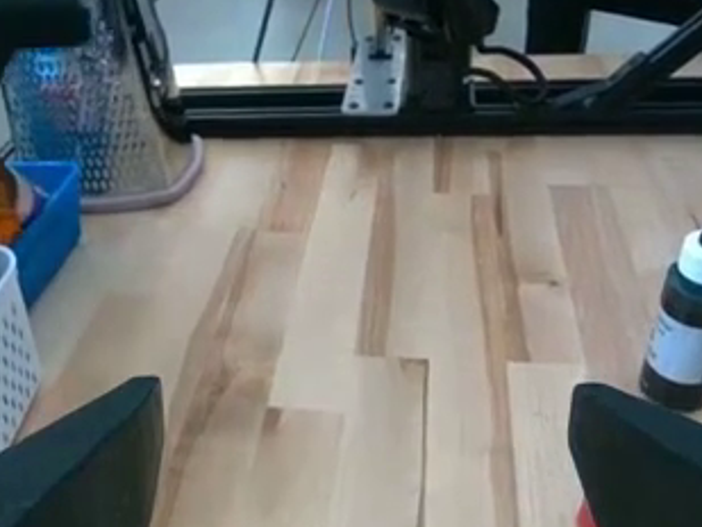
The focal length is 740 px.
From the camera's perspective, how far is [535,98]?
654 millimetres

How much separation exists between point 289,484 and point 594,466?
282mm

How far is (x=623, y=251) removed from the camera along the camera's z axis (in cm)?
50.8

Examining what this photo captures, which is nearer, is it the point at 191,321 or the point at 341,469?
the point at 341,469

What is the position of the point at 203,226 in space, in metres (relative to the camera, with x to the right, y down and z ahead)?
(-0.114, -0.028, 0.558)

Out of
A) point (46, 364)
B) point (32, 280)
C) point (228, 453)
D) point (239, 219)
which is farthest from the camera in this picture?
point (239, 219)

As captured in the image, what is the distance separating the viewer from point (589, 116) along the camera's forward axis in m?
0.637

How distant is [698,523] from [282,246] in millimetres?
461

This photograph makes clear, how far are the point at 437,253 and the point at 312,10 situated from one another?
3.167 m

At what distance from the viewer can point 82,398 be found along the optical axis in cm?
41.5

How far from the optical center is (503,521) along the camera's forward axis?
13.54 inches

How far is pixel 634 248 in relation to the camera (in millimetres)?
510

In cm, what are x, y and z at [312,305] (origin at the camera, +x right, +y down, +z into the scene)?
(-2.6, 2.7, 47.6)

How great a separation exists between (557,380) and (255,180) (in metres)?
0.306

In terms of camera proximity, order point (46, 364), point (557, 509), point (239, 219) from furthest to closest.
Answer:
point (239, 219)
point (46, 364)
point (557, 509)

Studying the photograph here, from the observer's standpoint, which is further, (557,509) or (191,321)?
(191,321)

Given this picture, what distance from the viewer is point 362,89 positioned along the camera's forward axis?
67.7 cm

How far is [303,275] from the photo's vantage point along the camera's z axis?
0.502m

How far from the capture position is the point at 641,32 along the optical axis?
2.775 ft

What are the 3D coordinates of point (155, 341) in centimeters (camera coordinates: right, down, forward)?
(-12.3, 4.9, 45.3)

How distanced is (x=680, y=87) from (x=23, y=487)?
2.293ft

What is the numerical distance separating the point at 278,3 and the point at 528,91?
3139 millimetres

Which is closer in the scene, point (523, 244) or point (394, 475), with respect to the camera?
point (394, 475)
